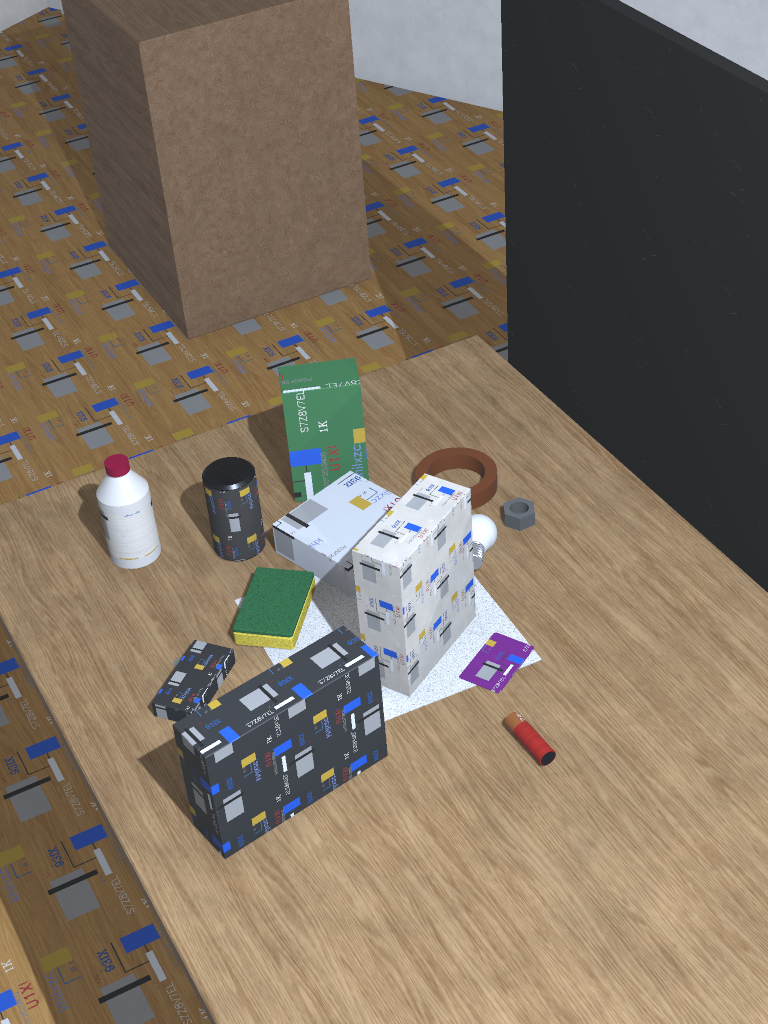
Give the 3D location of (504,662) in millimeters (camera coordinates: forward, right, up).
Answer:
(1866, 139, -174)

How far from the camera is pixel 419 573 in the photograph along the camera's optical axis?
1758mm

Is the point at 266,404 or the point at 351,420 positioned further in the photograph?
the point at 266,404

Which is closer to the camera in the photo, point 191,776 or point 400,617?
point 191,776

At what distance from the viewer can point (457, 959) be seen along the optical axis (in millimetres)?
1559

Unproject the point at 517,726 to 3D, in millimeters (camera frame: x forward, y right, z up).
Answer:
(1763, 146, -234)

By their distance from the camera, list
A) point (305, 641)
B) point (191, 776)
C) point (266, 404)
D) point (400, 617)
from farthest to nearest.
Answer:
point (266, 404) > point (305, 641) > point (400, 617) > point (191, 776)

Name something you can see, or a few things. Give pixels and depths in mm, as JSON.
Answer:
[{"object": "box", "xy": [193, 680], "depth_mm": 1846}, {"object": "can", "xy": [234, 508], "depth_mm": 1981}]

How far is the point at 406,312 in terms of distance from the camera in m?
3.764

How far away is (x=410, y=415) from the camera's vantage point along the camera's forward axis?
2259 millimetres

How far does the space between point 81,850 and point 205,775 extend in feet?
3.512

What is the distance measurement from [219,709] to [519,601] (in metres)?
0.471

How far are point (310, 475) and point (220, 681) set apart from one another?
13.77 inches

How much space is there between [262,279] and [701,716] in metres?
2.193

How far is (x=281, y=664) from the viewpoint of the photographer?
1.666 metres

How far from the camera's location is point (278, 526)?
6.599 ft

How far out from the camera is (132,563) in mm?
2037

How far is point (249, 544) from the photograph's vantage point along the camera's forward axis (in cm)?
202.3
